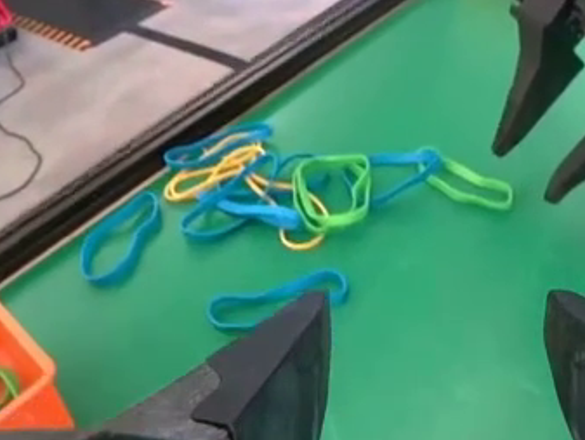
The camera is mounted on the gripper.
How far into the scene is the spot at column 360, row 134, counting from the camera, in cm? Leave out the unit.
41.6

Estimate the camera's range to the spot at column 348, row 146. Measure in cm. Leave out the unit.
40.9

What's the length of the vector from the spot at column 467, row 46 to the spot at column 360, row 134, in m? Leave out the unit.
0.147

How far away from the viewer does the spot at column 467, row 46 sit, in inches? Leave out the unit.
18.7

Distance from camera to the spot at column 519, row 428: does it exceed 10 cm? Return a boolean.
true

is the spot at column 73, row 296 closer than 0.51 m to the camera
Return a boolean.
true

